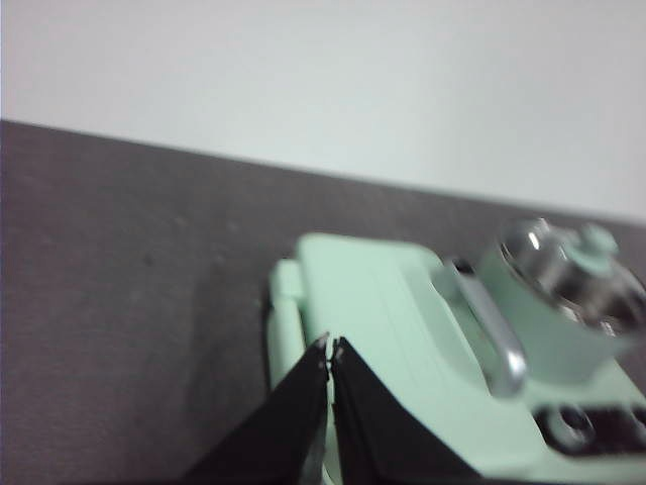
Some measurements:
In this shot, which object is farther from the gripper's fingertips, the chrome handle located at 495,338 or the lid located at 565,267?
[A] the lid [B] the chrome handle
[A] the lid

Holding the cooker located at 384,345 in place, does the gripper have to shift left to align with it horizontally?
[A] Yes [B] No
[B] No

If the camera-carrying gripper advances 48 cm, do the fingertips travel past the point even with the cooker located at 384,345?
[A] Yes [B] No
[A] Yes

Regarding the picture, is the cooker located at 384,345 down or up from the lid located at 565,267?
[A] up [B] down
[B] down

